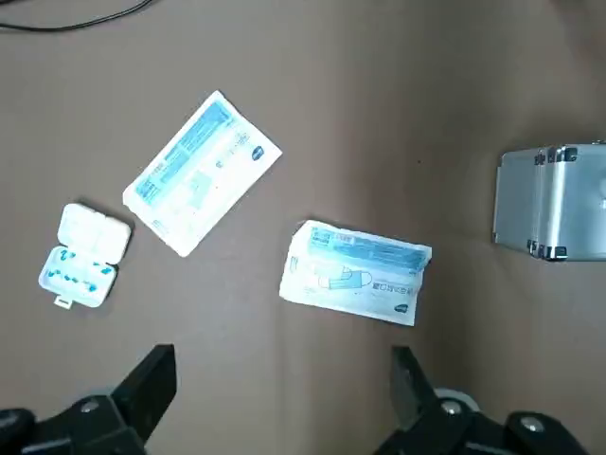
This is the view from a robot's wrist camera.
Query: The kit at pixel 554,201 closer than 110 cm to the lens? (yes/no)
Result: yes
Query: Could you estimate how far the packets at pixel 355,273 is from the camera? Reply in plain English.
Result: From where the picture was taken, the packets at pixel 355,273 is about 63.3 cm away.
Query: Would you say point 235,398 sits under 40 cm away from the camera? (yes/no)
Result: no
Query: Am I right that point 169,361 is closer to the camera than point 343,141, or not? (yes/no)
Result: yes
Query: How far from the camera would you say point 42,194 is? Reply in plain English.
Result: In camera coordinates, point 42,194 has a depth of 61.2 cm.
Query: What's farther from the viewpoint: point 592,173 or point 231,213? Reply in plain English.
Result: Checking point 592,173 against point 231,213, the farther from the camera turns out to be point 231,213.
Query: Between the packets at pixel 355,273 and the kit at pixel 554,201, how far is it? Reply in plain English.
Result: Taking depth into account, the kit at pixel 554,201 and the packets at pixel 355,273 are 30.8 cm apart.
